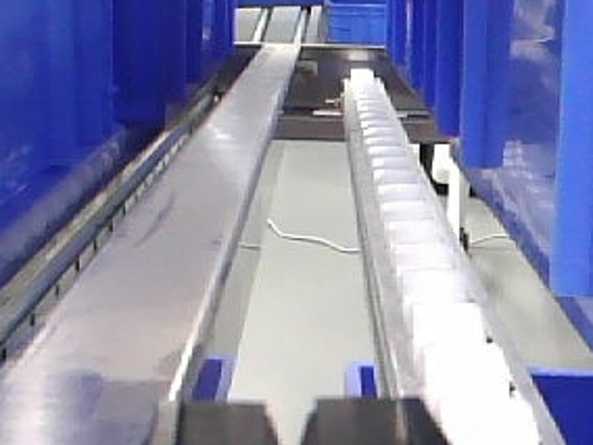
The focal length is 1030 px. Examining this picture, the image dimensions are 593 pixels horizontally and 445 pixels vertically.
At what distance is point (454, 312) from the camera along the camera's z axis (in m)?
0.348

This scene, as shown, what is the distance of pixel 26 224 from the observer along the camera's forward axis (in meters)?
0.420

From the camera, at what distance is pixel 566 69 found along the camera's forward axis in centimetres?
27.3

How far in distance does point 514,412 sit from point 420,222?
193mm

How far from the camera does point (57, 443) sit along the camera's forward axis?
9.19 inches

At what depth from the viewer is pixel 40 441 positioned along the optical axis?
0.235 m

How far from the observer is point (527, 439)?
0.266 metres

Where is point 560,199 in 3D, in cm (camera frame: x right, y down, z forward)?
(7.2, -0.6, 28.3)

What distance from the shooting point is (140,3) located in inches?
25.03

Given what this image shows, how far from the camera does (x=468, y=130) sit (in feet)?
1.610

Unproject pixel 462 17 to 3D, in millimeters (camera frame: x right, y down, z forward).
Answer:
(79, -98, 495)

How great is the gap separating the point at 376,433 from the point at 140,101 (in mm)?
568

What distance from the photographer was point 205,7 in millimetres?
823

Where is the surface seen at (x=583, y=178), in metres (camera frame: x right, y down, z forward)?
(0.077, -0.012, 0.278)
